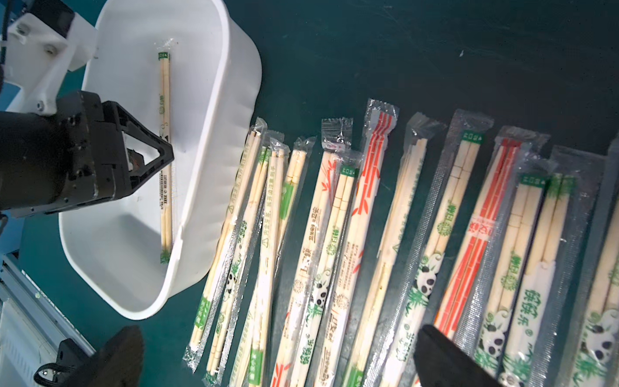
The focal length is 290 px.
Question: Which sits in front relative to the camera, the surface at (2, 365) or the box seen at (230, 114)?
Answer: the box seen at (230, 114)

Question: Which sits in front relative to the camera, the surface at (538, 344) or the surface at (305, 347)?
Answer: the surface at (538, 344)

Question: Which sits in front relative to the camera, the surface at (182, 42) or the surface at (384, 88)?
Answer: the surface at (384, 88)

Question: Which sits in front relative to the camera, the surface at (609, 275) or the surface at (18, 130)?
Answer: the surface at (18, 130)

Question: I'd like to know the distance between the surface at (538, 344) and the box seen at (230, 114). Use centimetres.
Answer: 22.5 cm

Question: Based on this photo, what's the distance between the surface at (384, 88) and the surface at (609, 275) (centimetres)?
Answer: 15.1 cm

